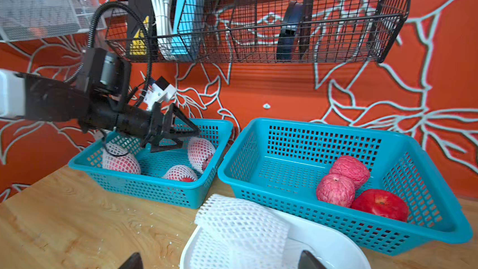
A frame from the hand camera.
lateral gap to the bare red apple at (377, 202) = right: 10.4 inches
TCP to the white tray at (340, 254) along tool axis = 5.2 inches
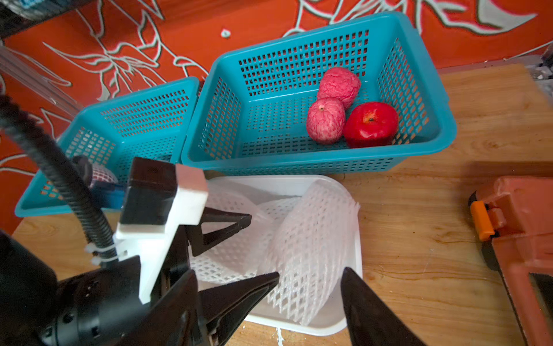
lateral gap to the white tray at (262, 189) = left: 0.6 inches
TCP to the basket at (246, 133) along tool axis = 13.8 inches
